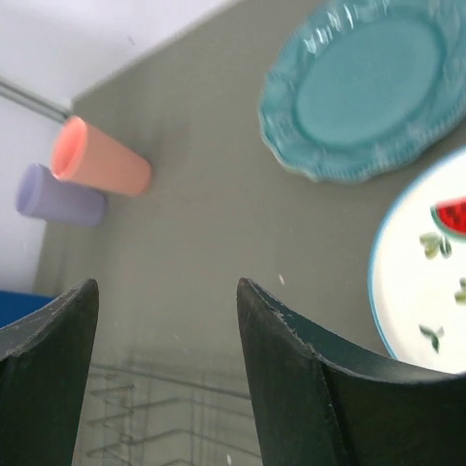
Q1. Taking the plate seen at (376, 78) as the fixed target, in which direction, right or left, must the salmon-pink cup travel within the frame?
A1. Right.

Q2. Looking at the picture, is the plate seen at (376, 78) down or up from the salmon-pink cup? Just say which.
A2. Up.

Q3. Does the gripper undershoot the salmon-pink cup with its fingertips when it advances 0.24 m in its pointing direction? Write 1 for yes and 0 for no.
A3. 1

